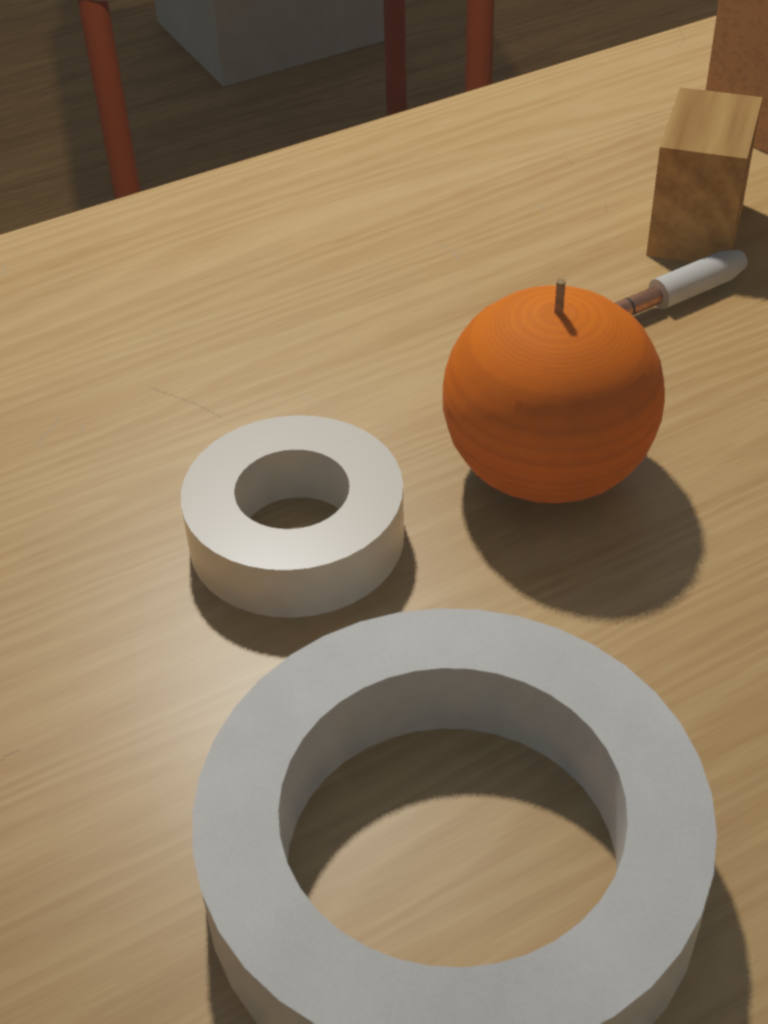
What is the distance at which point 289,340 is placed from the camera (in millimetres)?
460

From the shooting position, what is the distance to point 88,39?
51.70 inches

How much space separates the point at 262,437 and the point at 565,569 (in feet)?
0.308

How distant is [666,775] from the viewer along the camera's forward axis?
0.306m

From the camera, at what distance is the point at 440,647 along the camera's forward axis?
1.094ft

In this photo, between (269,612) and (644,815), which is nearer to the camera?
(644,815)

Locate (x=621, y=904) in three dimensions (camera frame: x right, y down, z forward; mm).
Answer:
(49, 81, 284)

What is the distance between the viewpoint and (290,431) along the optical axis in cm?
39.8

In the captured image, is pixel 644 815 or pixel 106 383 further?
pixel 106 383

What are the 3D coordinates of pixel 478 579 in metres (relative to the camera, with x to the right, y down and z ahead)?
(0.026, 0.019, 0.381)

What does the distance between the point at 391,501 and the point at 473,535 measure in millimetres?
30

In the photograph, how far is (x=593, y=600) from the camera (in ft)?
1.229

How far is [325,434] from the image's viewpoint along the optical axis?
39.7cm

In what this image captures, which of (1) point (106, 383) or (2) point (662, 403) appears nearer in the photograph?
(2) point (662, 403)

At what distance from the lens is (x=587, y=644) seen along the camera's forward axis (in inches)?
13.10

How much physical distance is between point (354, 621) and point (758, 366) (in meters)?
0.165

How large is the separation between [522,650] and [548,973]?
82mm

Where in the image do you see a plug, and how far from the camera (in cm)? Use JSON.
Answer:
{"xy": [686, 282], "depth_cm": 46.2}
